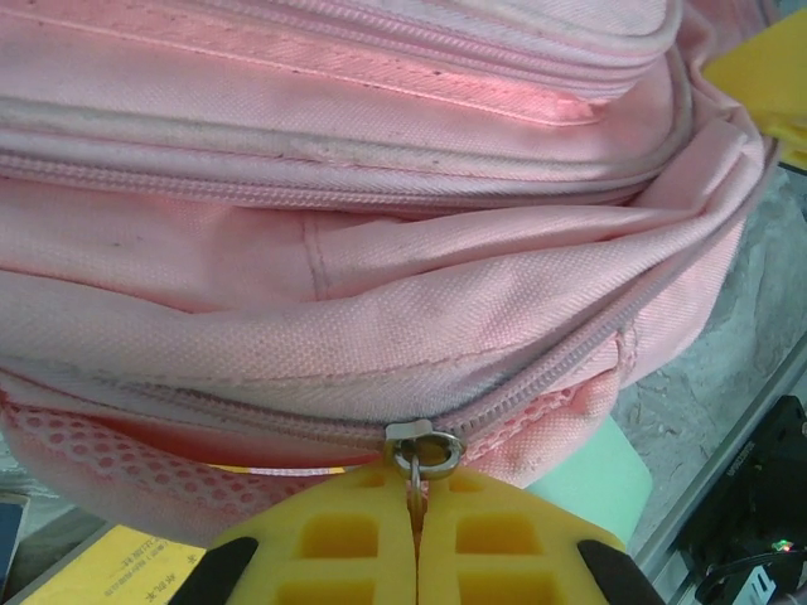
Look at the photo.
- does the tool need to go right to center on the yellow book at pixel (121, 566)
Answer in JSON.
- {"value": false}
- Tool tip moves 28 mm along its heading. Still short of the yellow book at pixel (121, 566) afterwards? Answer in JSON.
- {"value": true}
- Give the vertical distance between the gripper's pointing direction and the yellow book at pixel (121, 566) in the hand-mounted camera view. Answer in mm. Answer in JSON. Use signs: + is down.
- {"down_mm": 98}
